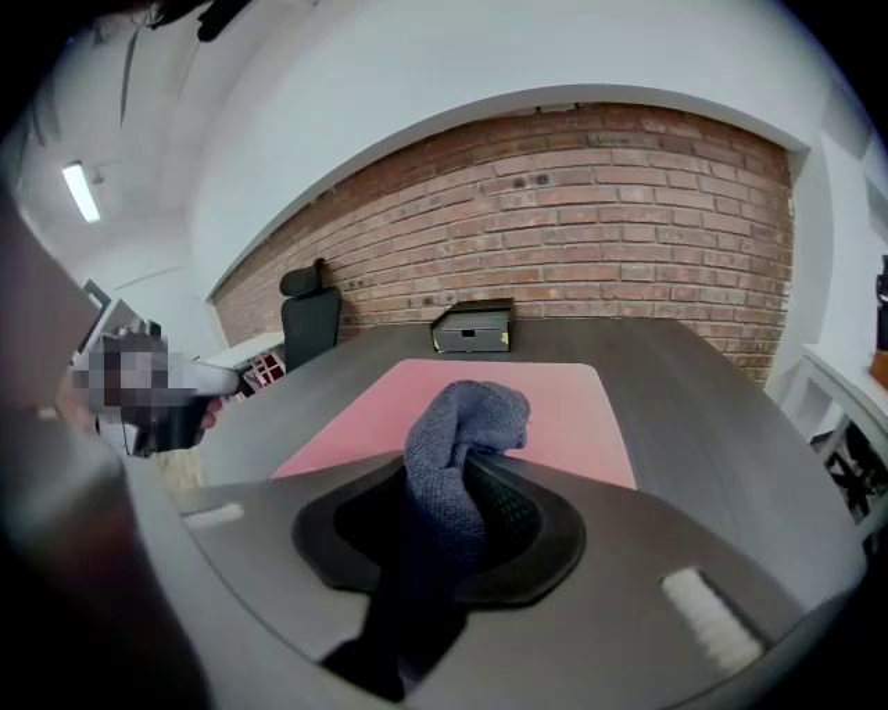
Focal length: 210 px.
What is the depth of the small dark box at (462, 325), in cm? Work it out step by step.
True size: about 21.0 cm
Endpoints: (432, 325), (511, 325)
Apparent size = 511 - 432 = 79 px
Distance = focal length * true size / apparent size = 210 * 21.0 / 79 = 55.8 cm
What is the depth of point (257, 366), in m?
1.550
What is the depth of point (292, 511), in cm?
4.1
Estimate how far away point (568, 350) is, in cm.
44.1
